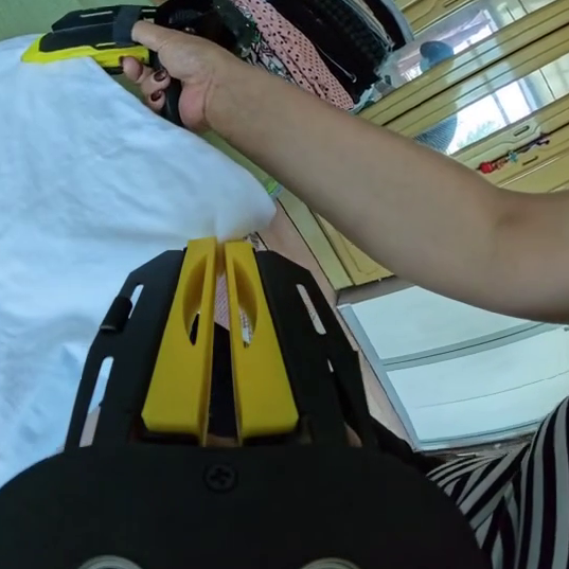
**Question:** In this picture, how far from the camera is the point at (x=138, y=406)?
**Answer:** around 6.2 centimeters

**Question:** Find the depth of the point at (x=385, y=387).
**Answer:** around 253.6 centimeters

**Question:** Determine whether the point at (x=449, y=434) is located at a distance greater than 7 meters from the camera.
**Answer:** no

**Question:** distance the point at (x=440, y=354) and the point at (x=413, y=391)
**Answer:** around 57.9 centimeters

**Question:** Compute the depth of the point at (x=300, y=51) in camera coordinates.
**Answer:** around 61.7 centimeters

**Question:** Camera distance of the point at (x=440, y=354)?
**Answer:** around 215.9 centimeters

